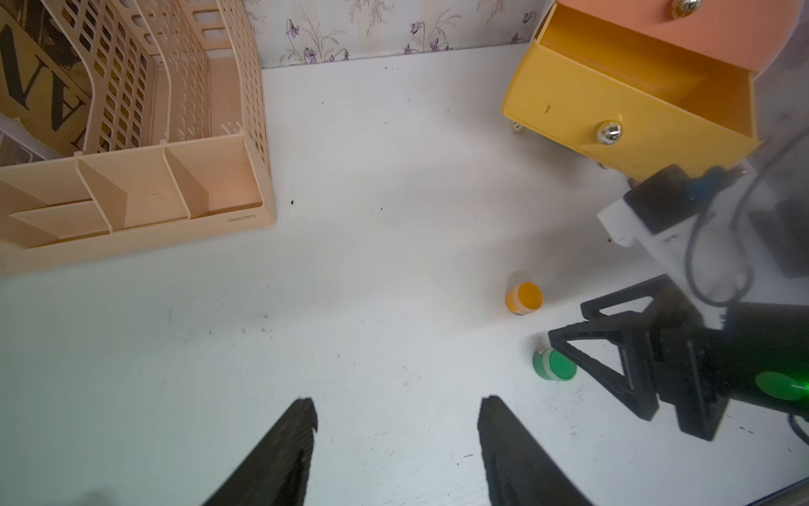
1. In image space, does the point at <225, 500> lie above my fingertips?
no
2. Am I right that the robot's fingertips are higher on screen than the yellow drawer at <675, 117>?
no
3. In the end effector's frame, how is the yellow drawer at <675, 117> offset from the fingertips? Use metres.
0.257 to the right / 0.072 up / 0.224 forward
